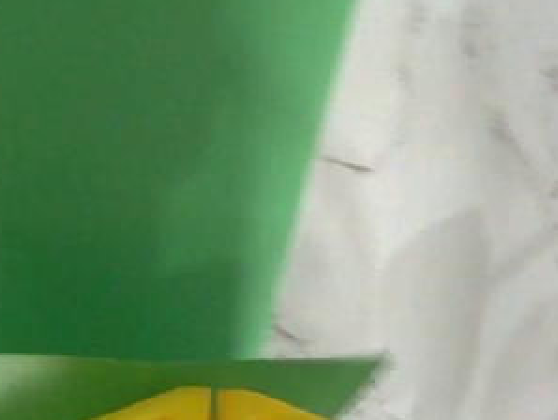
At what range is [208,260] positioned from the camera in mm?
126

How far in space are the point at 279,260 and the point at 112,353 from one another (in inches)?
1.59

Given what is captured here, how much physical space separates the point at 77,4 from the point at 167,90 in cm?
2.0

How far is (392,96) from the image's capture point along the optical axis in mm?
156

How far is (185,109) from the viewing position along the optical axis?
113 mm

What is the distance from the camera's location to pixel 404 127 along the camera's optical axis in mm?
162

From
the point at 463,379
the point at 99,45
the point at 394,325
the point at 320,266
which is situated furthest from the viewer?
the point at 463,379

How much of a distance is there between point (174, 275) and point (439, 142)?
0.082m

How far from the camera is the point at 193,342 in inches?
5.01

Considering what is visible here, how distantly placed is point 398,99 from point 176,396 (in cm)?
9.2

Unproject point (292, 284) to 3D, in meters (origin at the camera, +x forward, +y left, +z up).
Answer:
(0.147, -0.002, -0.015)

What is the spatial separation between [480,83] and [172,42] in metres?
0.100

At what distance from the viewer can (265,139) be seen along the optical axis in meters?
0.129

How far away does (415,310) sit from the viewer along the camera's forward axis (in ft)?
0.625

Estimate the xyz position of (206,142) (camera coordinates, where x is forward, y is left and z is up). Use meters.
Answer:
(0.118, 0.012, 0.011)

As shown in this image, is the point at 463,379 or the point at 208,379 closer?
the point at 208,379

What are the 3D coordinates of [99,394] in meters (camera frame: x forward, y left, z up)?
(0.101, 0.025, -0.026)

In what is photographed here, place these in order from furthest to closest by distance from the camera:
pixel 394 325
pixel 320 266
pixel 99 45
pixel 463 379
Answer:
pixel 463 379 > pixel 394 325 > pixel 320 266 > pixel 99 45

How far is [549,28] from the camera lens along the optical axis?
0.205m

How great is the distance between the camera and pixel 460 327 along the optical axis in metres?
0.215

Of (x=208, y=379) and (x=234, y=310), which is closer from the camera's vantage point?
(x=208, y=379)

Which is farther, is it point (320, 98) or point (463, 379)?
point (463, 379)

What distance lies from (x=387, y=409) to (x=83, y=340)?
4.27 inches
